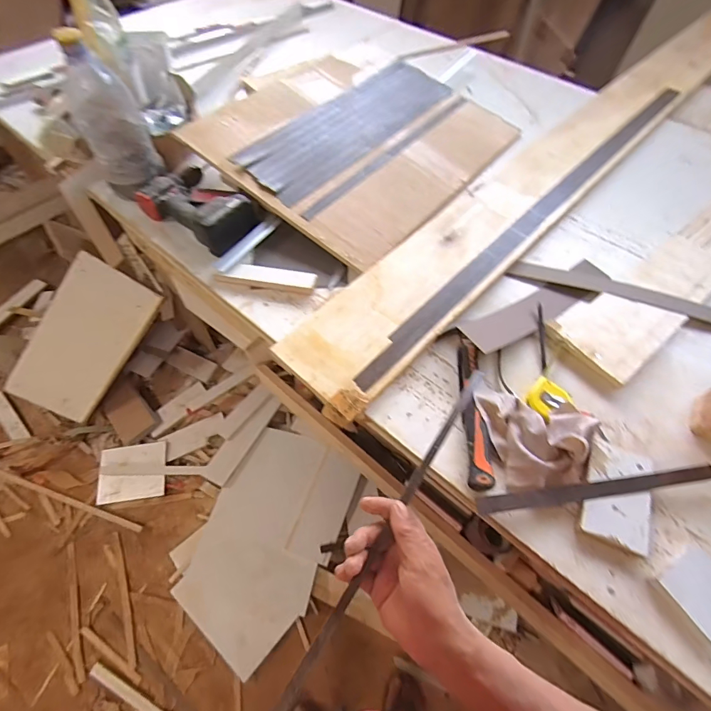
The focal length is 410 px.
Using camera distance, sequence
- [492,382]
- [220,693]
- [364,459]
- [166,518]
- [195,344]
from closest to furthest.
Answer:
[492,382] → [364,459] → [220,693] → [166,518] → [195,344]

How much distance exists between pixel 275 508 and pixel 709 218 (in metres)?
1.283

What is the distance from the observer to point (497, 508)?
1.732ft

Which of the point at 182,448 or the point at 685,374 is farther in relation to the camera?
the point at 182,448

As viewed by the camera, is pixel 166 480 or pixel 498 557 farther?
pixel 166 480

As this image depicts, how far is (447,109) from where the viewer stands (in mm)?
994

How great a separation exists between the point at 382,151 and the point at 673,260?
2.053 ft

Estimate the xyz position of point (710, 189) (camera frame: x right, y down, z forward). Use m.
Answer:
(0.792, -0.371, 0.905)

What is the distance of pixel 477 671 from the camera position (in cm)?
31.7

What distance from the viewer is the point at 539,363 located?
66.6cm

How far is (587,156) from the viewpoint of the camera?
90.0 cm

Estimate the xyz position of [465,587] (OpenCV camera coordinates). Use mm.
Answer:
(297, 624, 1089)

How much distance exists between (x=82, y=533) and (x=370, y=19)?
76.01 inches

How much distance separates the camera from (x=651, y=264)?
2.548 feet

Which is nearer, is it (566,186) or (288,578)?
(566,186)

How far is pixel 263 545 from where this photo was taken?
1167 millimetres

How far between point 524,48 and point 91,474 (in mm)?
2921

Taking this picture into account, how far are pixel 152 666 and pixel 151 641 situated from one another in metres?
0.058

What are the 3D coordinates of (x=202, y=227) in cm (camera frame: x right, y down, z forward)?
(-28.0, -23.5, 74.2)

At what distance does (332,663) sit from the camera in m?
1.067

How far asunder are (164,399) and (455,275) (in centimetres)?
126.6

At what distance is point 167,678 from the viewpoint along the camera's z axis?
105.0 cm

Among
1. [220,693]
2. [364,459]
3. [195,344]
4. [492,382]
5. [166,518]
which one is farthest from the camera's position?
[195,344]
